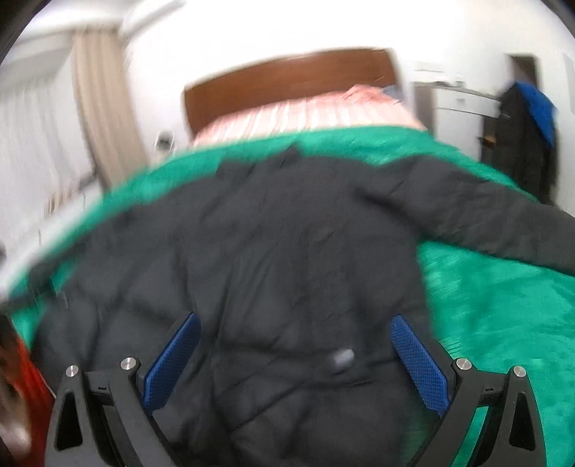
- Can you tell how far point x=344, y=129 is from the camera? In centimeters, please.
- That's 86.3 cm.
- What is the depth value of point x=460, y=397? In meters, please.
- It's about 0.040 m away.
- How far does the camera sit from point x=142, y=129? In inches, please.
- It's 75.3 in away.
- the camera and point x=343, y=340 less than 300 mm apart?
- yes
